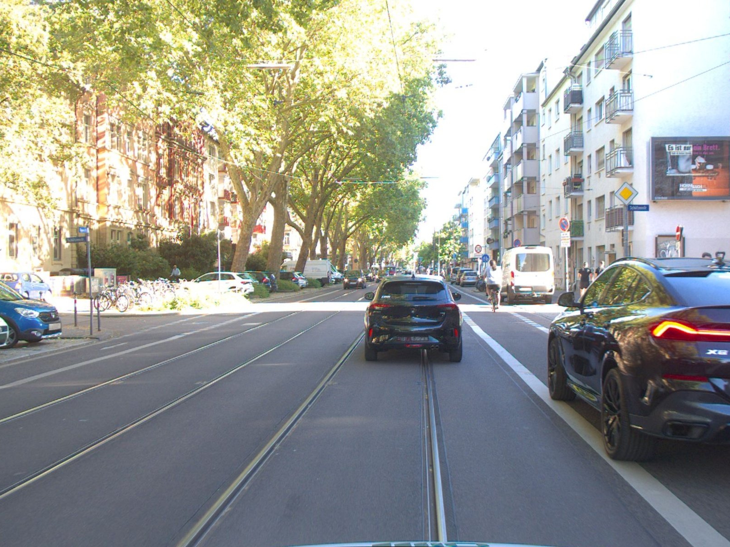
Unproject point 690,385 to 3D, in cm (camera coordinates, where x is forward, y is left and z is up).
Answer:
(527, -237, -78)

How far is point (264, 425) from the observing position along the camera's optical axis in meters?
7.49

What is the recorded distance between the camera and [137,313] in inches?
1154

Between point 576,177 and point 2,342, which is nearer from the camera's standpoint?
point 2,342

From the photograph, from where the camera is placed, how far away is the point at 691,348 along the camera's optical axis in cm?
524

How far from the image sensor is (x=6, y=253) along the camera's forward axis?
38938 millimetres

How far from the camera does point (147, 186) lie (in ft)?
189

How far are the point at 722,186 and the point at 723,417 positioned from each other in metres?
31.7

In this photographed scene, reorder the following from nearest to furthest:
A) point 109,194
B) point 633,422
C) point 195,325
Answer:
point 633,422
point 195,325
point 109,194

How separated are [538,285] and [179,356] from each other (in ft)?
74.1

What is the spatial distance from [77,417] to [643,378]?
19.3ft

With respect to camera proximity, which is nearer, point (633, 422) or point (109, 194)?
point (633, 422)

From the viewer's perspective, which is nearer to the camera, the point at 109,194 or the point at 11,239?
the point at 11,239

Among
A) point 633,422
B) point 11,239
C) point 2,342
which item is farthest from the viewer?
point 11,239

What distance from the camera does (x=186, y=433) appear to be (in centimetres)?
713

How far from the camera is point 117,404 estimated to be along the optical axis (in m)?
8.76

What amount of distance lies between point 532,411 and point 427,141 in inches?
1884

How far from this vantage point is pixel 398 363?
12.4m

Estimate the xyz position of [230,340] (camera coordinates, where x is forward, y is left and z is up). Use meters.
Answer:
(16.73, 3.02, -1.43)

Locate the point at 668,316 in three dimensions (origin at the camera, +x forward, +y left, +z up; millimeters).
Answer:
(5494, -2297, -308)

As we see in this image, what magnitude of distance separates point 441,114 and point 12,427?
48.7 metres

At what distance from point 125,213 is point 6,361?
3998 centimetres

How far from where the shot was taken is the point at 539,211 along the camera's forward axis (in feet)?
206
